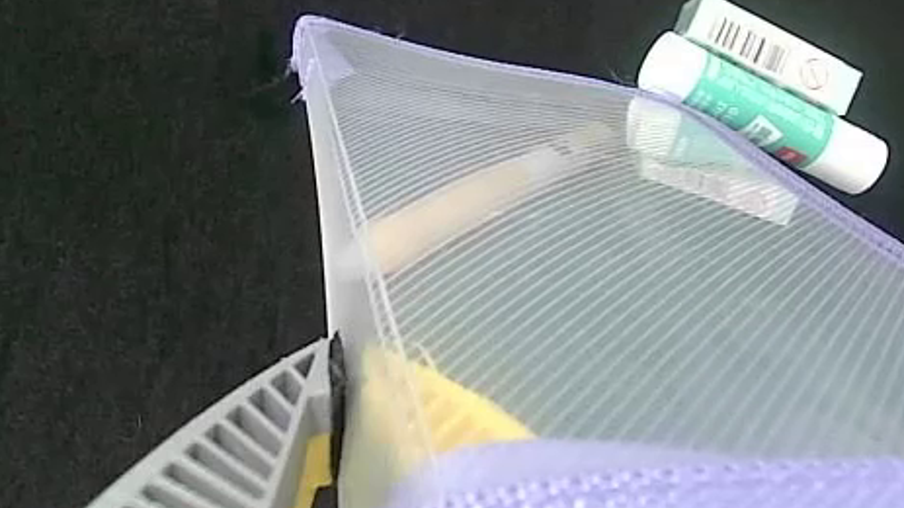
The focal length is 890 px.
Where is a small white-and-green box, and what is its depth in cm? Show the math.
Location: (774, 53)
Edges: (684, 8), (853, 95)
Size in the image = sqrt((853 - 684)**2 + (95 - 8)**2) = 190 px
Actual size ~ 6.4 cm
Depth = focal length * actual size / size in the image = 890 * 6.4 / 190 = 30.0 cm
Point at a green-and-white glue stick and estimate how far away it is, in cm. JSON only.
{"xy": [756, 112], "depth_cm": 29.1}
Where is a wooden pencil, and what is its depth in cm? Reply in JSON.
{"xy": [463, 211], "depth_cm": 21.5}
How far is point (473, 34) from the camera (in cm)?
27.1
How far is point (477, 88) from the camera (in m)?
0.263
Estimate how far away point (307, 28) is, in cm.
26.1
